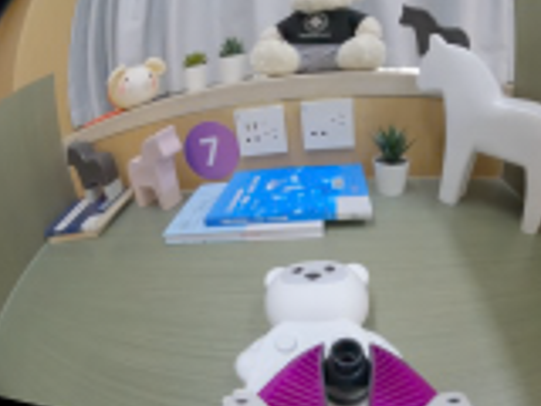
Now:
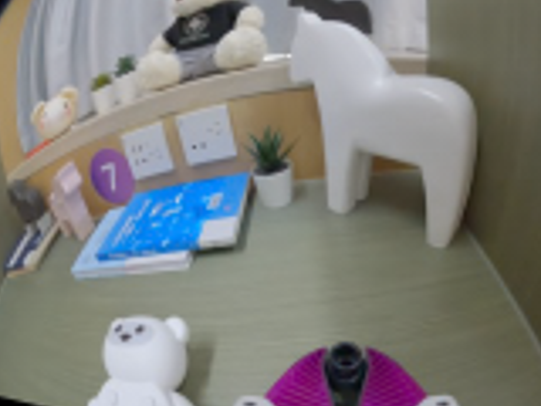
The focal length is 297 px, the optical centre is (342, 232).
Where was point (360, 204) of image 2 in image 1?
[462, 200]
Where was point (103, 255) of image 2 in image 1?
[213, 220]
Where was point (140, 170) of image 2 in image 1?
[249, 148]
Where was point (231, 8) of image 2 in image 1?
[352, 15]
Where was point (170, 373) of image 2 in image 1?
[359, 312]
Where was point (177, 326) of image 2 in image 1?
[360, 271]
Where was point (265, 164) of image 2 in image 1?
[390, 155]
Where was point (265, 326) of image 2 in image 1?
[416, 282]
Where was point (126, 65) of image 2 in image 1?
[234, 48]
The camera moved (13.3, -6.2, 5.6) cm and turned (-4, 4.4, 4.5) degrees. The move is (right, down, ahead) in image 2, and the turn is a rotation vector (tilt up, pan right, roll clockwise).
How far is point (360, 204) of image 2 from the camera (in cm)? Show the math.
Same point in image 1: (462, 200)
Lens distortion: too large to triangulate
Estimated depth ≈ 41.9 cm
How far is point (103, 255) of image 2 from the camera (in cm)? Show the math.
Same point in image 1: (213, 220)
Lens distortion: too large to triangulate
Estimated depth ≈ 31.9 cm
